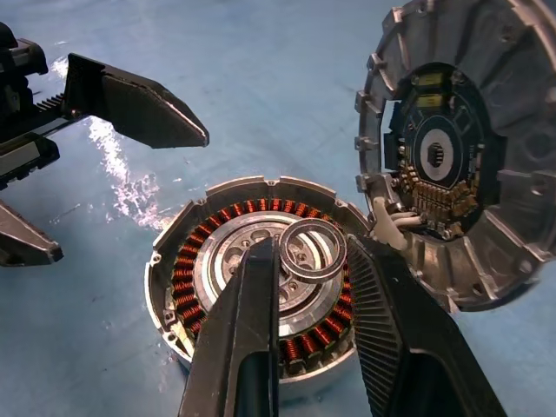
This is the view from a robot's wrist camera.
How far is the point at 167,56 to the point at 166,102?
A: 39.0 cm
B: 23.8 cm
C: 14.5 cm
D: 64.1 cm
B: 23.8 cm
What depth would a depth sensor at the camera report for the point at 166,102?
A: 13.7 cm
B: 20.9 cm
A: 13.7 cm
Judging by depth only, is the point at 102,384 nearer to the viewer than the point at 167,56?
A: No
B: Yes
B: Yes
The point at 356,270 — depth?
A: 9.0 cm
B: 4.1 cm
A: 9.0 cm
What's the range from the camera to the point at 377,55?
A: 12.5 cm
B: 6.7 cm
A: 12.5 cm
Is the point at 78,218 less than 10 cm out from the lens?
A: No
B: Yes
A: No
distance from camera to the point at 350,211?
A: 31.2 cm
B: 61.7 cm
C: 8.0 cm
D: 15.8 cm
D: 15.8 cm
